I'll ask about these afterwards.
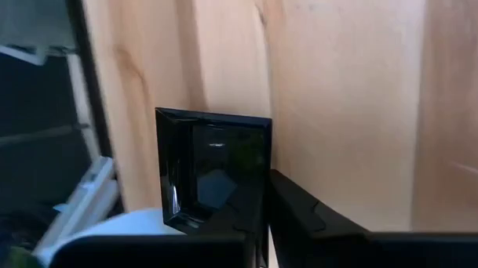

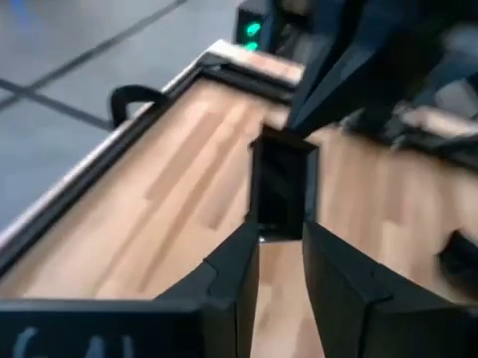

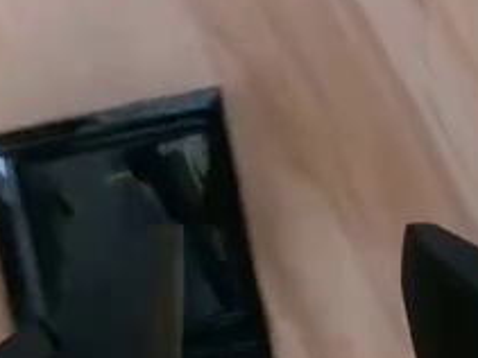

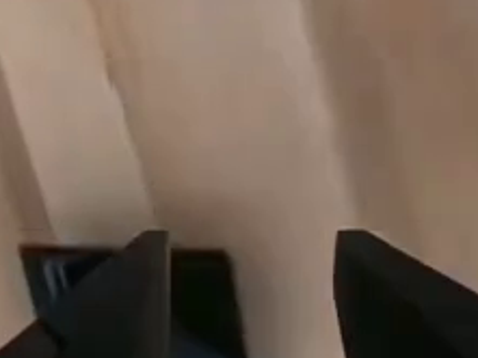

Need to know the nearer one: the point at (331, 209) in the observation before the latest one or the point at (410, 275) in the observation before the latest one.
That would be the point at (410, 275) in the observation before the latest one.
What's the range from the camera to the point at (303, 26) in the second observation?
The depth is 23.7 cm.
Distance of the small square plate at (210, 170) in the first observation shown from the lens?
Roughly 12.0 cm.
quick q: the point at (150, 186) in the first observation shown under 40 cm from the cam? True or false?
True.
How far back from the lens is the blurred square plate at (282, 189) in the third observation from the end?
Around 16.8 cm.
